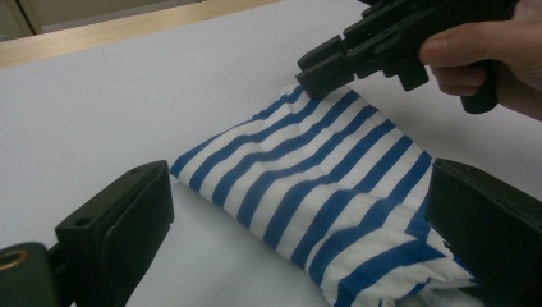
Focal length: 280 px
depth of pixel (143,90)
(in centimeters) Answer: Around 24.5 cm.
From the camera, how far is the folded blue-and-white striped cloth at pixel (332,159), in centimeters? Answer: Around 20.0 cm.
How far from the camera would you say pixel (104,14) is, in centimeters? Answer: Around 122.8 cm.
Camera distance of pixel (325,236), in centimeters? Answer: Around 13.8 cm.
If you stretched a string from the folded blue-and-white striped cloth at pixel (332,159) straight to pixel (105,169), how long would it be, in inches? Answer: Around 6.1 in.
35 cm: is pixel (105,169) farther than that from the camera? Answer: No.
